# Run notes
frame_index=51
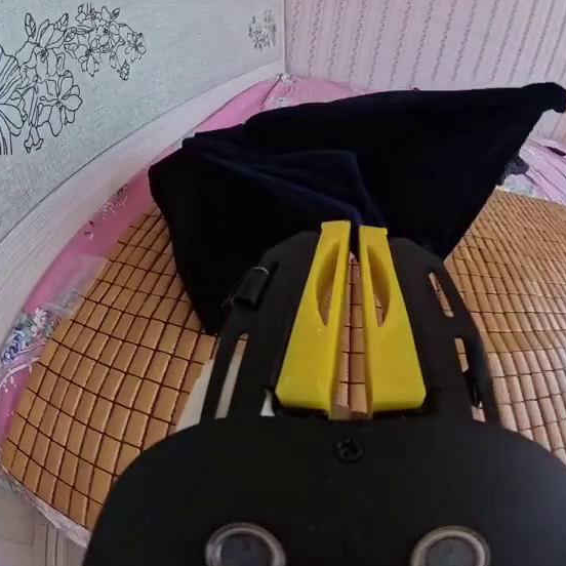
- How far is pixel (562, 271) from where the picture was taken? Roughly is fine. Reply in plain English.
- Close to 45 cm.
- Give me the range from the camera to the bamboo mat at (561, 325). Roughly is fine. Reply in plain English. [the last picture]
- I'd say 36 cm.
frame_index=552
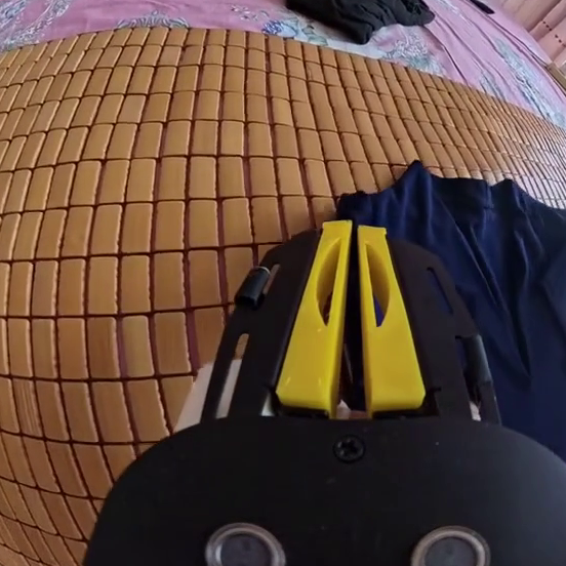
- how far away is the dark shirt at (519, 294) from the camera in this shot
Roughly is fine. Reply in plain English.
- Maybe 23 cm.
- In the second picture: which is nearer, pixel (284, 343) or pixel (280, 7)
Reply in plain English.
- The closer one is pixel (284, 343).
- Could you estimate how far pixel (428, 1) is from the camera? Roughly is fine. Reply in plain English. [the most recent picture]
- 46 cm, roughly.
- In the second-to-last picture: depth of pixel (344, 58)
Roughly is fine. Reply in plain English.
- Close to 133 cm.
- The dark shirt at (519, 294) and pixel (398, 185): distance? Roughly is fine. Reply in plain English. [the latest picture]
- Straight line: 18 cm.
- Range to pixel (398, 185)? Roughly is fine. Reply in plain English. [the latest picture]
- Roughly 25 cm.
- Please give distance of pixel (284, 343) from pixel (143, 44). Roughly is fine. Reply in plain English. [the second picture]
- My estimate is 36 cm.
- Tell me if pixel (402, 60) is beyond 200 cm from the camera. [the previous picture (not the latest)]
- No.
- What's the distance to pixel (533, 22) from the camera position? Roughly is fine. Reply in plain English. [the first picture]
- Around 75 cm.
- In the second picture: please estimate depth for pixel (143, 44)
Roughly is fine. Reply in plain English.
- Its depth is about 24 cm.
